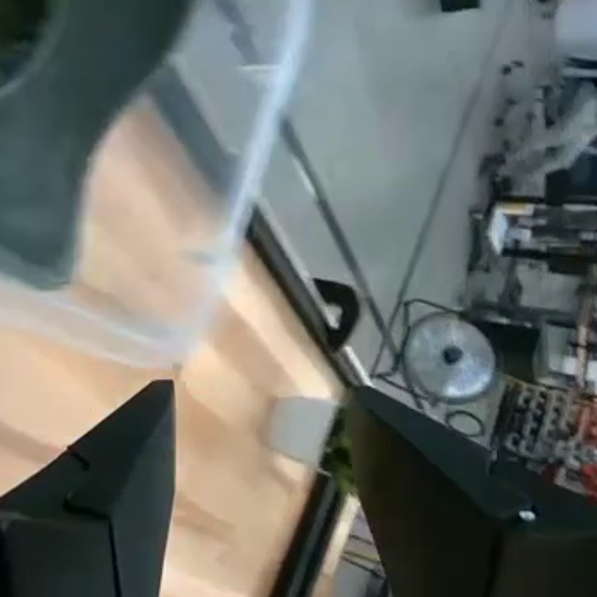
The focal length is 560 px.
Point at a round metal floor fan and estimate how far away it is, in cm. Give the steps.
Location: (449, 359)
Endpoints: (449, 313), (449, 402)
Size in pixels = 402 − 313 = 89 px
Actual size ≈ 50.4 cm
Depth = focal length × actual size / size in pixels = 560 × 50.4 / 89 = 317.1 cm
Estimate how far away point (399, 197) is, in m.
3.031
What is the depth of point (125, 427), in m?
0.082
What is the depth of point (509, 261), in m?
4.583
